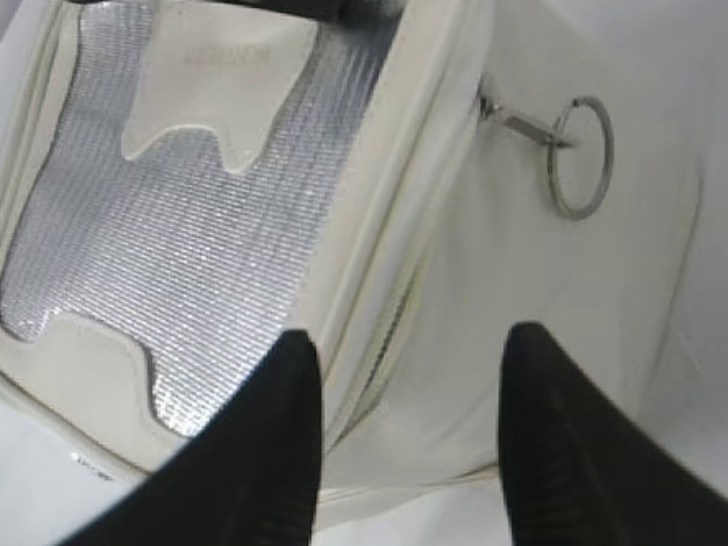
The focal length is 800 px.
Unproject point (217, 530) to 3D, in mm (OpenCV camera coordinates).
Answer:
(-13, 22, 73)

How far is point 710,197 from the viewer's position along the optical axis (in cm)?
21.5

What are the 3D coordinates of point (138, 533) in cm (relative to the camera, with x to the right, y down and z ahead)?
(-1.9, 2.3, 7.3)

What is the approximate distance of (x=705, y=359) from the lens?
20.7 centimetres

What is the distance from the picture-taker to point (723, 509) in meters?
0.073

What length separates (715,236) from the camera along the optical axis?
212 millimetres

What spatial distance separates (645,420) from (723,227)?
2.22 inches

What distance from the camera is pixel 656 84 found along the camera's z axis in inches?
9.21

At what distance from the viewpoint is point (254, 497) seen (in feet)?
0.266

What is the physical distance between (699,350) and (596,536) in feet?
0.510

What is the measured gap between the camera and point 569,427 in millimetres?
88

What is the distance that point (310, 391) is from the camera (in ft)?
0.360

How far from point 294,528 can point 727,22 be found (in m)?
0.194

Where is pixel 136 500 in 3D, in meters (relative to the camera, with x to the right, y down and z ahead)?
(-0.021, 0.021, 0.079)

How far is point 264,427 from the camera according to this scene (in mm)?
91
